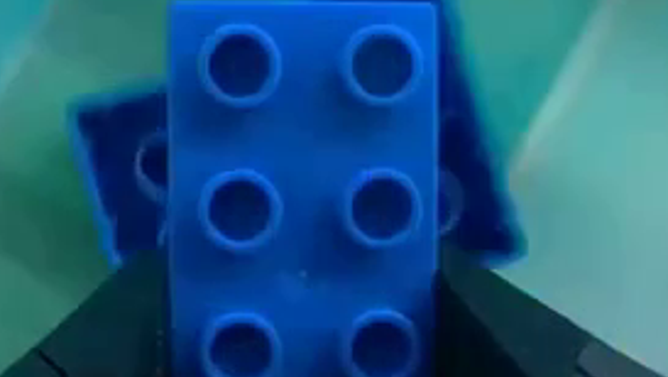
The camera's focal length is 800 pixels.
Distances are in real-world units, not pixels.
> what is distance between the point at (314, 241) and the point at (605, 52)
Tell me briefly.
Roughly 129 millimetres.
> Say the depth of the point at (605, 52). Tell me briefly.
Estimated at 197 millimetres.
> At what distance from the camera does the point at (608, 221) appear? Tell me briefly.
Somewhere near 203 millimetres.
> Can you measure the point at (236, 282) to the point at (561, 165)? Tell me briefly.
About 125 millimetres, straight-line.
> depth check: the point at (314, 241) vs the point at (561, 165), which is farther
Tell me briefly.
The point at (561, 165) is the more distant one.
